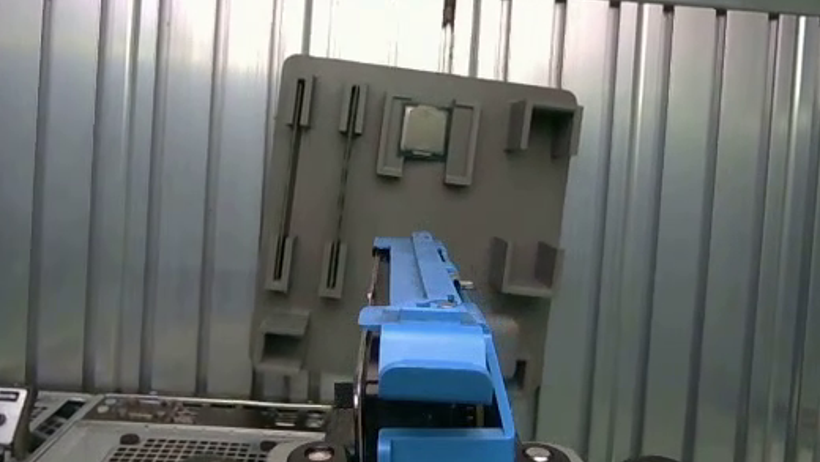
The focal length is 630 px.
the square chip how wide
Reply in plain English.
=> About 0.030 m across.
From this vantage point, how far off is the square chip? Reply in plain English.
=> Close to 0.425 m.
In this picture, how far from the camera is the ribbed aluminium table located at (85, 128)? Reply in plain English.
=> That's 0.430 m.
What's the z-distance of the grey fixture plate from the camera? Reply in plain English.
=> That's 0.433 m.
